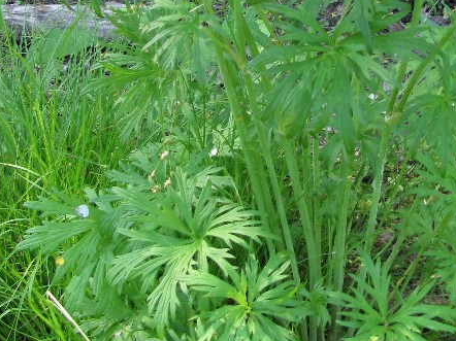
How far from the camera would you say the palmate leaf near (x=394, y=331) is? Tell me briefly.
The depth is 1.06 meters.
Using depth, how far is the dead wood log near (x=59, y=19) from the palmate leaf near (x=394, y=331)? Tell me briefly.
About 0.74 meters, straight-line.
